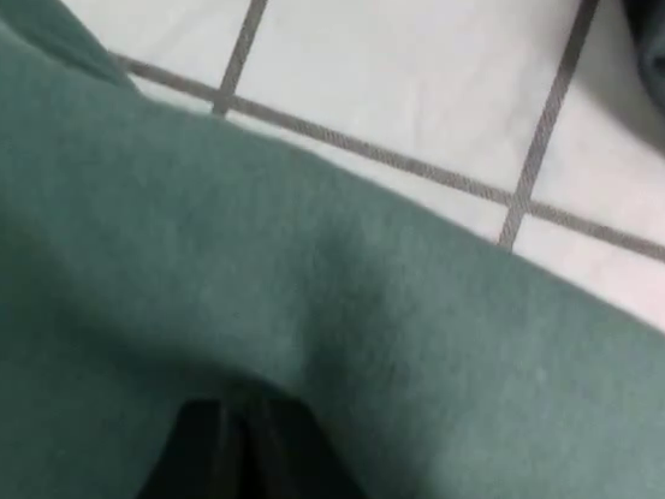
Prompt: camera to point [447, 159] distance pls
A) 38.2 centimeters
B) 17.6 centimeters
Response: B) 17.6 centimeters

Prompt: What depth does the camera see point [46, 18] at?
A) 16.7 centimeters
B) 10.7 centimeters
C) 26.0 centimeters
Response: A) 16.7 centimeters

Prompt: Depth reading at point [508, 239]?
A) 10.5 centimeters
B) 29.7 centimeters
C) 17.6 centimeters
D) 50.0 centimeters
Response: C) 17.6 centimeters

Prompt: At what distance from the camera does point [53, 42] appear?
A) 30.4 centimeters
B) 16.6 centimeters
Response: B) 16.6 centimeters

